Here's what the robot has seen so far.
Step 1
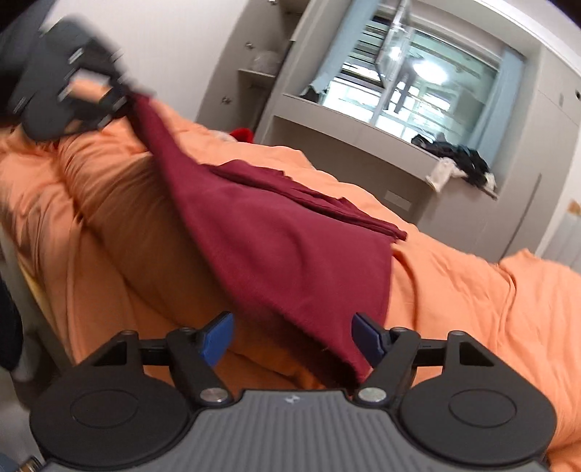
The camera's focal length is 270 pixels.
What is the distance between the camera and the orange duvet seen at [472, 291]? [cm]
45 cm
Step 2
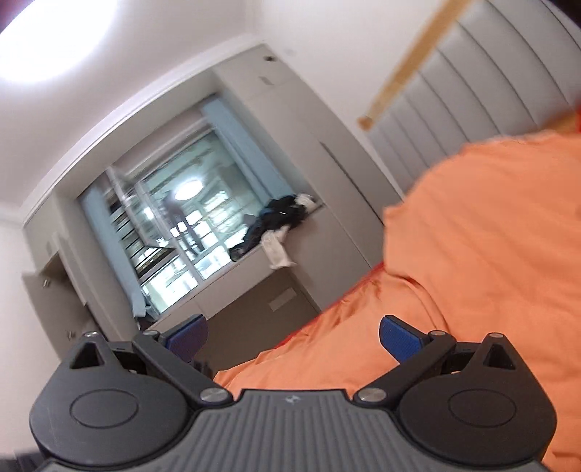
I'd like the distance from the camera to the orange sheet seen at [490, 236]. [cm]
36 cm
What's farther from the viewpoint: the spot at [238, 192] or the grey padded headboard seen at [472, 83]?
The spot at [238, 192]
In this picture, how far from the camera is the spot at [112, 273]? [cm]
209 cm
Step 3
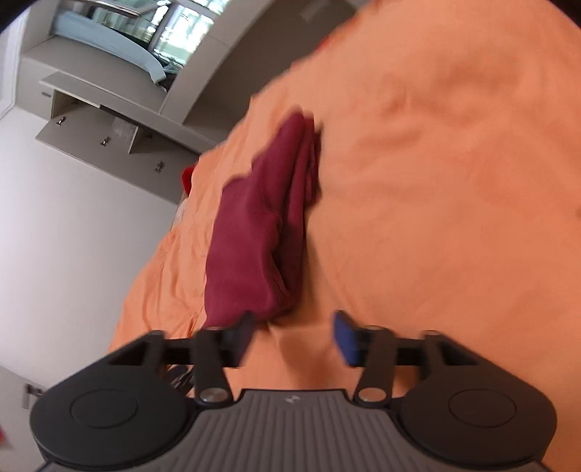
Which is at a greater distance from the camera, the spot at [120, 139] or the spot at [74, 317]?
The spot at [120, 139]
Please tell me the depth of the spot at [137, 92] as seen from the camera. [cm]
148 cm
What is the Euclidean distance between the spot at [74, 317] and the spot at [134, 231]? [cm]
78 cm
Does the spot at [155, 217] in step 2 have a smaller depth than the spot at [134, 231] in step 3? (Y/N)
N
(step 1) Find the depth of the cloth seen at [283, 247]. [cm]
24 cm
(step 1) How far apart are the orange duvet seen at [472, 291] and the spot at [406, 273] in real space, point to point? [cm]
27 cm
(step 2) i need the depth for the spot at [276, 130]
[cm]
192 cm
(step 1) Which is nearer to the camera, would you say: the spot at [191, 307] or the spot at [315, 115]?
The spot at [191, 307]
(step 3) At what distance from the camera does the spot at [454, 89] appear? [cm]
14 cm
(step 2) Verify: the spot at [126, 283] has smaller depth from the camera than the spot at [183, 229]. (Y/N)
Y
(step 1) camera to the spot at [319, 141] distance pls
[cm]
240 cm
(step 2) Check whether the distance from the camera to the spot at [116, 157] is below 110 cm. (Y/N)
N
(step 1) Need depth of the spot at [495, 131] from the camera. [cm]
175 cm
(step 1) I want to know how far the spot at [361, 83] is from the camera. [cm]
223 cm
